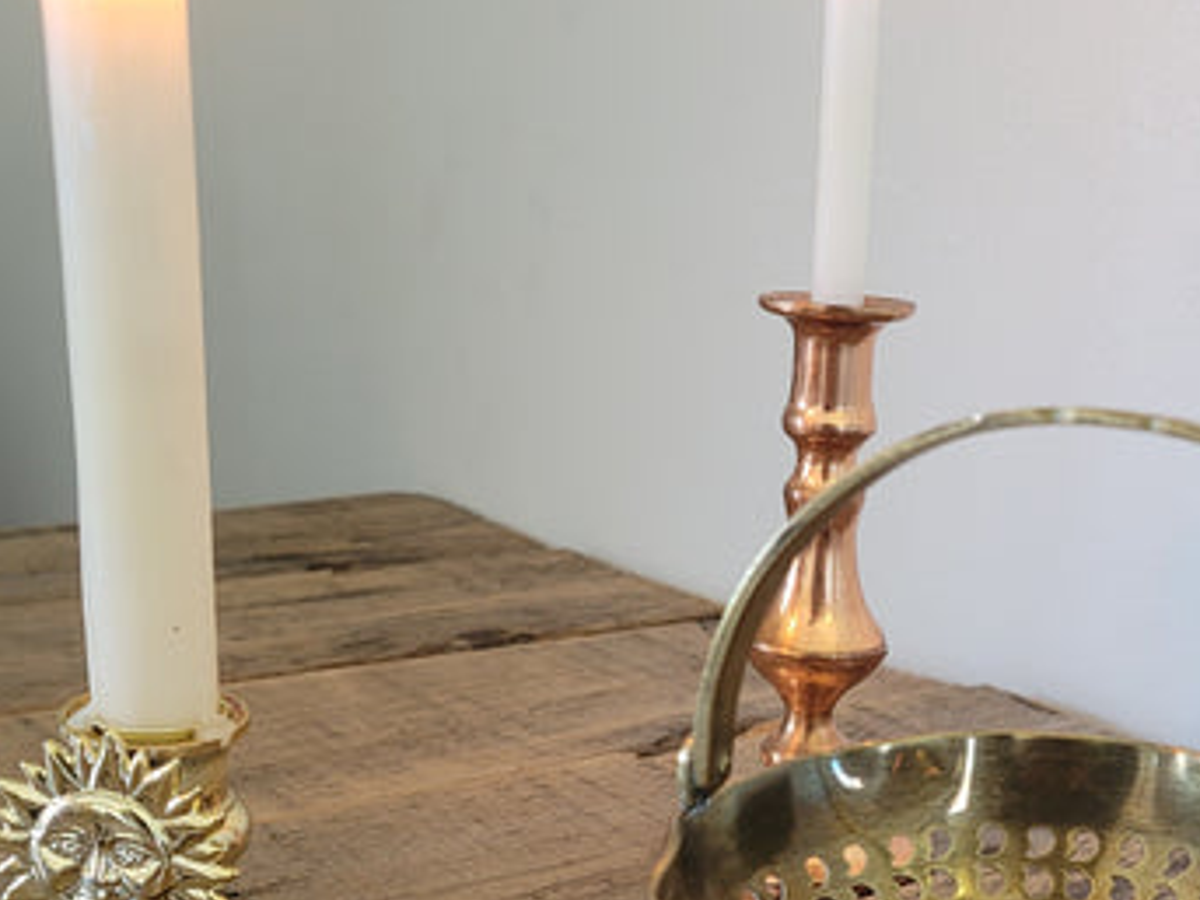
What is the Euclidean distance between the sun face design near [113, 852] and the copper candlestick near [827, 569]?
[a] 12.7 inches
[b] 6.7 inches
[c] 1.9 inches
[d] 3.5 inches
[b] 6.7 inches
the depth at the sun face design near [113, 852]?
[a] 33.4 inches
[b] 17.1 inches
[b] 17.1 inches
